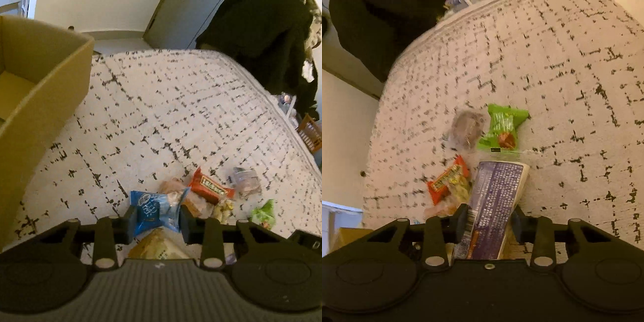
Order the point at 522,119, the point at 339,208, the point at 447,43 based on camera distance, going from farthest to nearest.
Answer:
the point at 339,208
the point at 447,43
the point at 522,119

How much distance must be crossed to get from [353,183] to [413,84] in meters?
1.097

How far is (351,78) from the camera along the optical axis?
42.09 inches

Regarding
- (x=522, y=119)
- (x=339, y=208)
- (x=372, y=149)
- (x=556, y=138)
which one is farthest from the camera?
(x=339, y=208)

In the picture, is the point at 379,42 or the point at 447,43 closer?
the point at 447,43

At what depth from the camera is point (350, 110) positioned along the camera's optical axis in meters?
1.114

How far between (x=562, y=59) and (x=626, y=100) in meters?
0.091

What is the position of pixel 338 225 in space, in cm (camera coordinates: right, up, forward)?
(-162.9, -71.1, 150.4)

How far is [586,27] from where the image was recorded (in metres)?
0.168

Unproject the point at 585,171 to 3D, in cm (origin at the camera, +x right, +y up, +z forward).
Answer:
(8.7, -0.9, 14.0)

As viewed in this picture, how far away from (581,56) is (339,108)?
4.860 feet

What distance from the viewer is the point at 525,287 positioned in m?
0.044

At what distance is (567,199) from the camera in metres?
0.144

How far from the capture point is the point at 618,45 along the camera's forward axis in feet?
0.455

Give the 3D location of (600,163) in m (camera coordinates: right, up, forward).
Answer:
(0.099, -0.002, 0.133)

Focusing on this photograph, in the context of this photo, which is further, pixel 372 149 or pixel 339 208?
pixel 339 208

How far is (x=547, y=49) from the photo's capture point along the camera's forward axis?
0.196 m

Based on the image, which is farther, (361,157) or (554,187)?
(361,157)

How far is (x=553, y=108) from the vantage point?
0.175m

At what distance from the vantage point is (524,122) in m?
0.192

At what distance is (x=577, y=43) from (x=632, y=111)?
113 mm

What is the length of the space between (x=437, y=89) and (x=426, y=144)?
10.3 cm

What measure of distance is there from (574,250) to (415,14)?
0.560m
